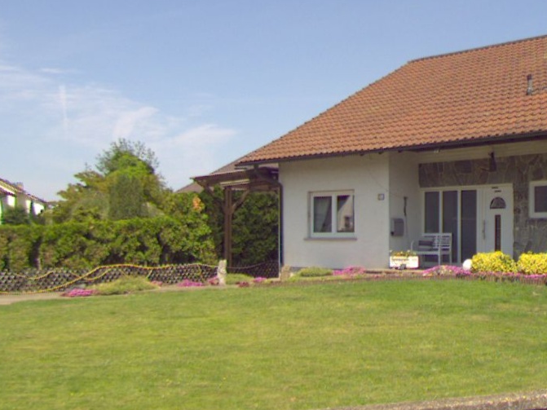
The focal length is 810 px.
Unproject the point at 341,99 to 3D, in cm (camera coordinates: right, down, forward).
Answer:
(235, -349, 2786)

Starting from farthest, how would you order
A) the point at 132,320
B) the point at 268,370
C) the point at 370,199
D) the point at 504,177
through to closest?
1. the point at 370,199
2. the point at 504,177
3. the point at 132,320
4. the point at 268,370

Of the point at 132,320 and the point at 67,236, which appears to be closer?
the point at 132,320

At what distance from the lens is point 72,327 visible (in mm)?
12750

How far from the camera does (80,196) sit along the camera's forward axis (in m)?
45.2

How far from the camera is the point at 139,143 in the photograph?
5454cm

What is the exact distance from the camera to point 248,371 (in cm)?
867

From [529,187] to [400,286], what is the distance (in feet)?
17.8

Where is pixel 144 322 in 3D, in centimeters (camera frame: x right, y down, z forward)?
(-194, 174, 1292)

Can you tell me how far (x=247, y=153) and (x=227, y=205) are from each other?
3.35m

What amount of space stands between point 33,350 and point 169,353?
174 centimetres

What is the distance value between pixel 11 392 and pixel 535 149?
1450 centimetres

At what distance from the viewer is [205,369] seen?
892cm

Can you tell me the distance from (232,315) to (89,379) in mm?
5018

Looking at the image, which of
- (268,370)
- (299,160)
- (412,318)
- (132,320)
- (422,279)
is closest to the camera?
(268,370)

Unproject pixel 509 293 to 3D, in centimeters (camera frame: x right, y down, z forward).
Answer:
(432, 155, 1433)

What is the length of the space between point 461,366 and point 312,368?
5.48 feet

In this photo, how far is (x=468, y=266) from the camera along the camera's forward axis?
17.9 metres

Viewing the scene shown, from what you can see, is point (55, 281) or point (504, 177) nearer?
point (504, 177)

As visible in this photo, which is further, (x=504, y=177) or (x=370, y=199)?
(x=370, y=199)

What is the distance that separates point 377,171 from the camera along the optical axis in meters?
21.8

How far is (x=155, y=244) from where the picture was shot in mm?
26591

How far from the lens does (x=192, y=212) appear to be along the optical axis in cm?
2747
